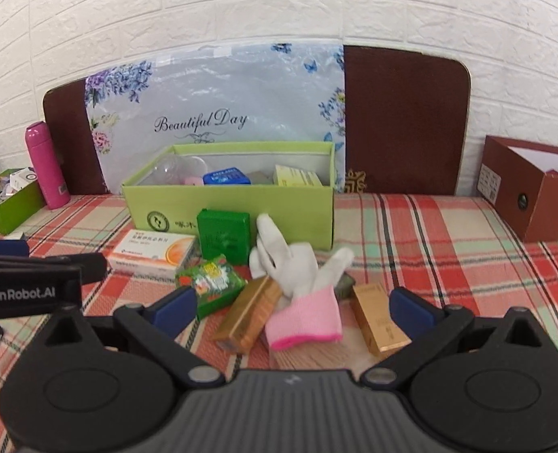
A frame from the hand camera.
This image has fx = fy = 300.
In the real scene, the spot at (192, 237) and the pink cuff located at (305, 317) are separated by 19.2 cm, point to point.
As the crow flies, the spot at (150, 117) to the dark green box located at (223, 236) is 29.0 cm.
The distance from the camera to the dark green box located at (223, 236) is 34.1 cm.
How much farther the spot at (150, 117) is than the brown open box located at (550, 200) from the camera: 18.8 cm.
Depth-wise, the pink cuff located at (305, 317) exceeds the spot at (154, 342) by 18.3 cm.
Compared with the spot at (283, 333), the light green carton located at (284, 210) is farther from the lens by 10.0 cm.
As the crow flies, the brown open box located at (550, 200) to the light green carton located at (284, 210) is 36.7 cm.
